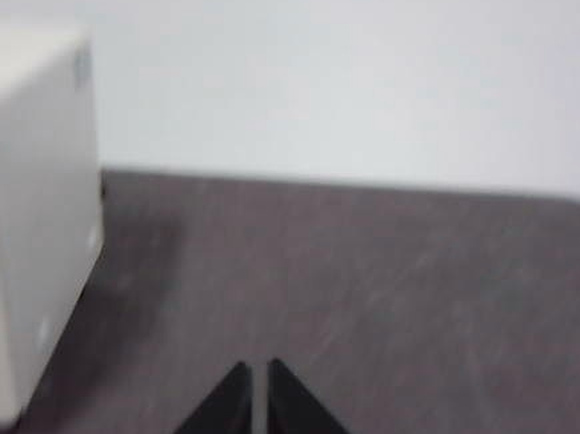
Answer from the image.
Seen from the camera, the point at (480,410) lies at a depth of 41 centimetres.
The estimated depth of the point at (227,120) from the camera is 73 centimetres.
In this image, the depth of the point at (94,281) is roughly 50 centimetres.
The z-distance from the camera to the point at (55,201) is 34 centimetres.
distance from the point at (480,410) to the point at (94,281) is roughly 32 centimetres
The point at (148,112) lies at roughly 71 centimetres from the camera.
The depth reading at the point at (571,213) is 77 centimetres.
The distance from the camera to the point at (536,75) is 73 centimetres.
